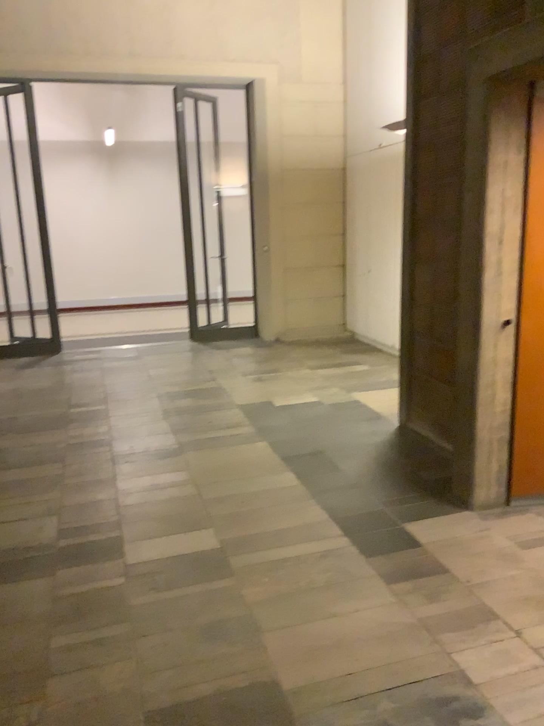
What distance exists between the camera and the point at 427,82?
12.1 ft

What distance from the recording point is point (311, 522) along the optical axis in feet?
10.1

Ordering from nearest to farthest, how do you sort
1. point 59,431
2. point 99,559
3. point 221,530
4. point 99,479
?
1. point 99,559
2. point 221,530
3. point 99,479
4. point 59,431

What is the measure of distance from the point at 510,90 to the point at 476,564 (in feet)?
7.05

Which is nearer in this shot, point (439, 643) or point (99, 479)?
point (439, 643)

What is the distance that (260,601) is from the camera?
95.6 inches

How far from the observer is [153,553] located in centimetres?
281

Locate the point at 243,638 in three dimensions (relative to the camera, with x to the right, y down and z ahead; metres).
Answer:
(-0.10, 1.04, 2.21)

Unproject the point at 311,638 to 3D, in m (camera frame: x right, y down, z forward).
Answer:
(0.15, 1.04, 2.21)

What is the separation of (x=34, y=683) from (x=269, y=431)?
2.53m

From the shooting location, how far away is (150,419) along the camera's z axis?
4660mm

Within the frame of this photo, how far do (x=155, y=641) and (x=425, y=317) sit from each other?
2.66m

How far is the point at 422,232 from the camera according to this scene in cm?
391

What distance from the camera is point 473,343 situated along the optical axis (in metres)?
2.97

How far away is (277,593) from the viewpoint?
2480 millimetres

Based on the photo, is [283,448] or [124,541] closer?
[124,541]

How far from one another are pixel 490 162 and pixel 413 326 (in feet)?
4.89

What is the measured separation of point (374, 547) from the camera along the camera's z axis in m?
2.81

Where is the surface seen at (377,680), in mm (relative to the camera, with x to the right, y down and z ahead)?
(352, 1081, 2000)

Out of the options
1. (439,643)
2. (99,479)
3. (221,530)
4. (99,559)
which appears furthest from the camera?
(99,479)

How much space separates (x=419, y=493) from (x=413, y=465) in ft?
1.26

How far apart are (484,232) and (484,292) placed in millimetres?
284
